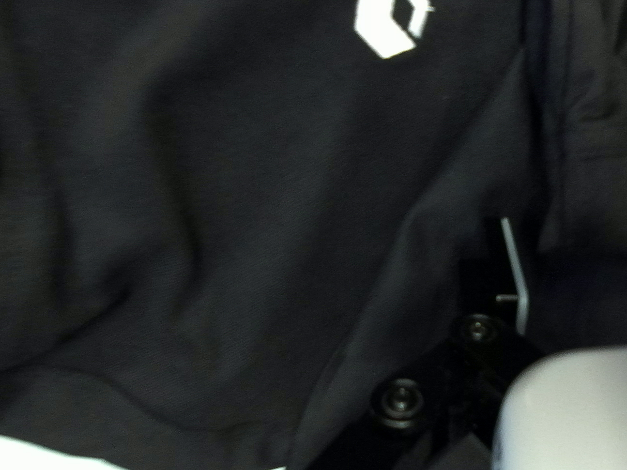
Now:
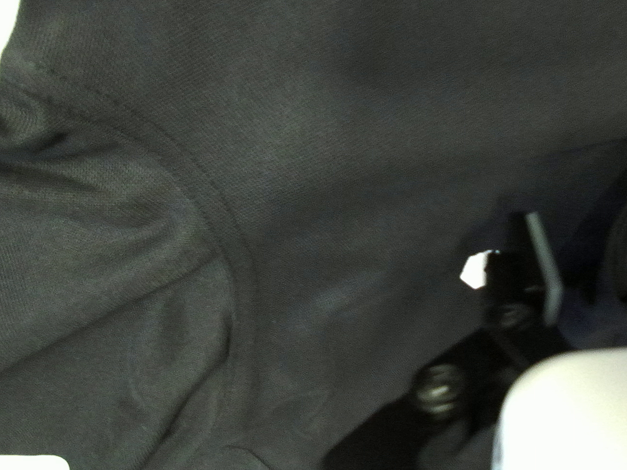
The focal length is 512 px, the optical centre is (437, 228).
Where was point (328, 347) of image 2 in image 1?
[181, 186]
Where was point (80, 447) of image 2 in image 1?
out of view
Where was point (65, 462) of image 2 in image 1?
out of view
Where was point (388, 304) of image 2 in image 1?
[257, 101]
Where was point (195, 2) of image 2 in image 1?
out of view
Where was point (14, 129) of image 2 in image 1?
out of view
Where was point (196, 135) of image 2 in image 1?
out of view
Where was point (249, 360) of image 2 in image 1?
[55, 208]
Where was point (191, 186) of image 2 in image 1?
out of view
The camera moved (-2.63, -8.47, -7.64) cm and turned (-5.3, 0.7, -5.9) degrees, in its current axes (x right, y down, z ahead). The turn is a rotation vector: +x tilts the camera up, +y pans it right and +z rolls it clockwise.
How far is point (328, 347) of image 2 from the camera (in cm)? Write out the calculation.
Match in image 1: (181, 186)
Lens distortion: small
With the camera's turn undone = (181, 186) rotated by (5.3, -0.7, 5.9) degrees = (178, 110)
Shift in y = 110 - 347 = -237 px
Pixels from centre = 110 - 228 = -118 px
Depth = (focal length * move down - pixels from centre * move ahead) / shift = (512 * (-8.47) - (-118) * (-7.64)) / (-237) = (-4336.64 - 901.52) / (-237) = -5238.16 / (-237) = 22.1 cm
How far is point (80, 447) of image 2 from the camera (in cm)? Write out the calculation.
Match in image 1: out of view, so can't triangulate
Estimated depth: about 21.5 cm
